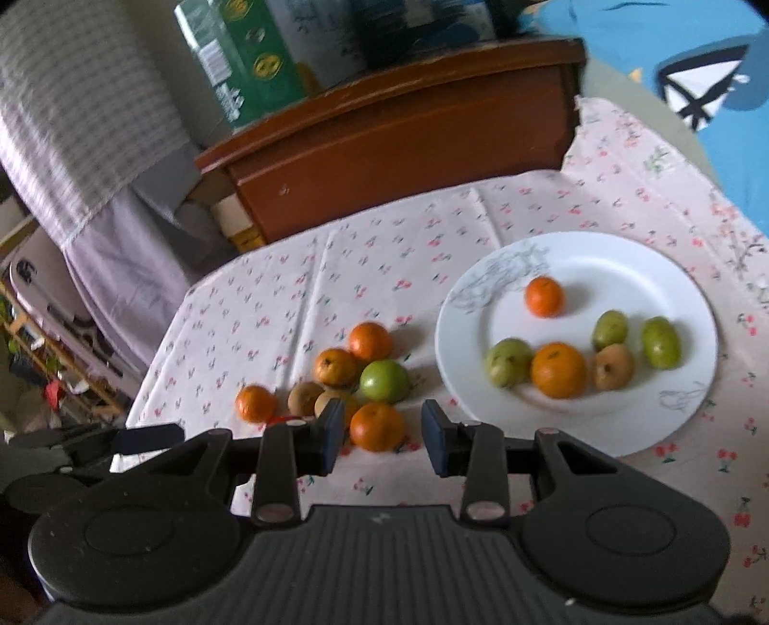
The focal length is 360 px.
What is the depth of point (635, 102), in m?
0.210
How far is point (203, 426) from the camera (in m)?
0.292
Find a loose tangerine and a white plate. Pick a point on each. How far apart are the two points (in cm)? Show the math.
Loose tangerine: pixel (378, 426), depth ~ 21.0 cm
White plate: pixel (625, 268), depth ~ 23.8 cm
Gap across the image ~ 22.6 cm
Depth gap = 23.8 - 21.0 = 2.8 cm
Distance = sqrt(gap across the image**2 + depth gap**2) = sqrt(22.6**2 + 2.8**2) = 22.8 cm
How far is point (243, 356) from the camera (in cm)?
34.4
